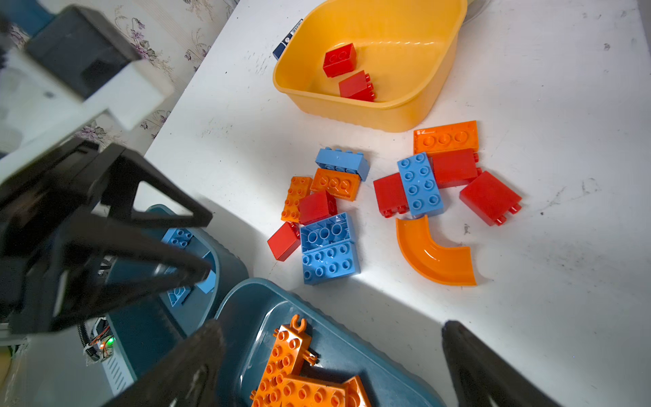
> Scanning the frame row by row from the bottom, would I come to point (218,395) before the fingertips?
Yes.
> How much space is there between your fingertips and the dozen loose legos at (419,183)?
Close to 188 millimetres.
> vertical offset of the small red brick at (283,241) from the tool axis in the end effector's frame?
It's 92 millimetres down in the gripper's frame.
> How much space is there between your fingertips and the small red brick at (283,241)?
Close to 215 millimetres.
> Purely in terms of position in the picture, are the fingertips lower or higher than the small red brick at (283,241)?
In the picture, the fingertips appear lower than the small red brick at (283,241).
